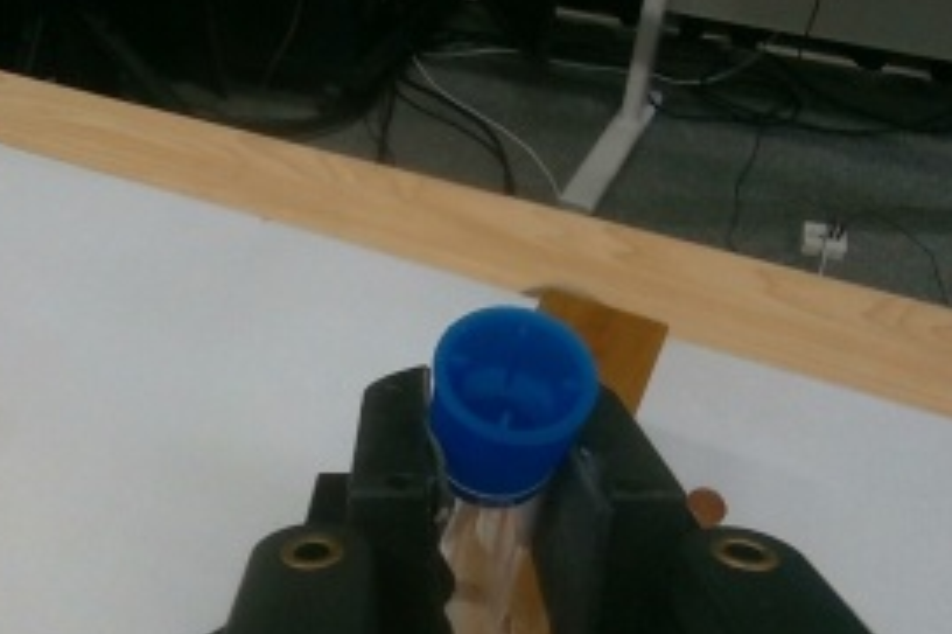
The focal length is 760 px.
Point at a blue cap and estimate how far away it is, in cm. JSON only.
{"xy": [516, 394], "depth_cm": 9.7}
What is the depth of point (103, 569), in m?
0.254
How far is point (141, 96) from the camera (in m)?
1.493
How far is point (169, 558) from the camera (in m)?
0.256
